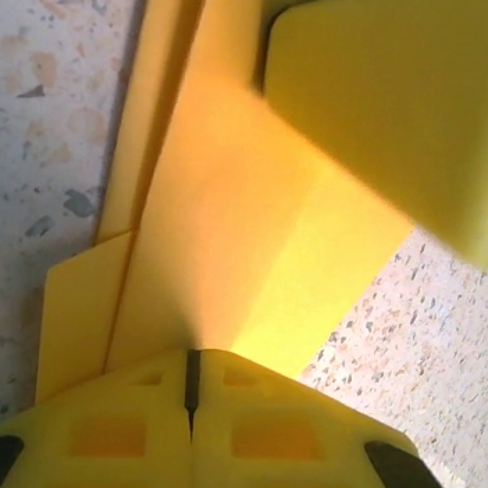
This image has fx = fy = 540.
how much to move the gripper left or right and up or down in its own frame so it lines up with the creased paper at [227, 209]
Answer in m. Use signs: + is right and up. (0.005, 0.029)
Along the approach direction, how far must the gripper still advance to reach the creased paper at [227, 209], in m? 0.008
